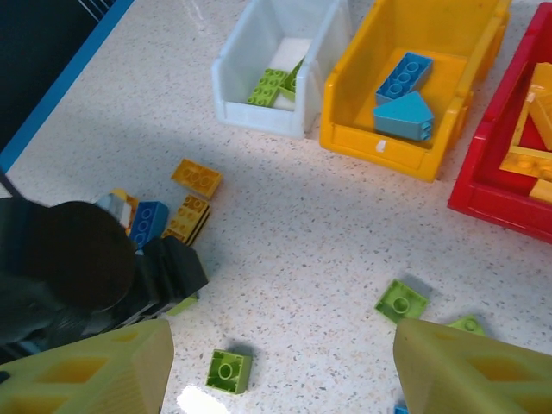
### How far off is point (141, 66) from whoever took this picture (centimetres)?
56.9 cm

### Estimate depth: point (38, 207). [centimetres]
14.9 cm

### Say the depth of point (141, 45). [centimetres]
59.4 cm

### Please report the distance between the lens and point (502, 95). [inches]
10.2 in

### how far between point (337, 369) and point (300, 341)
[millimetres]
40 mm

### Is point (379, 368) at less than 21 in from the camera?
Yes

